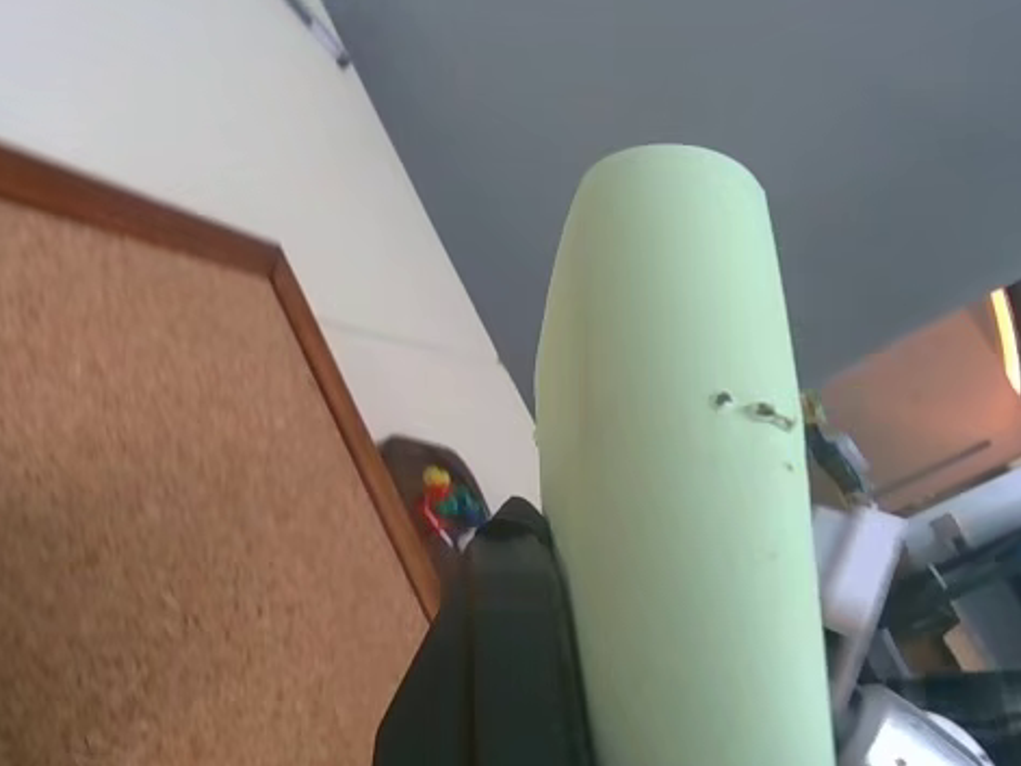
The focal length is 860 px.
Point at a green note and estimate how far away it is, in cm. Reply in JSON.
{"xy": [670, 413], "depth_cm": 7.5}
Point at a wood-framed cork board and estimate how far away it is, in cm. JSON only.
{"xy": [111, 582], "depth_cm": 18.3}
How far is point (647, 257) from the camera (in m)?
0.085
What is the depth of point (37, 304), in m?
0.206
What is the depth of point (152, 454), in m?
0.216
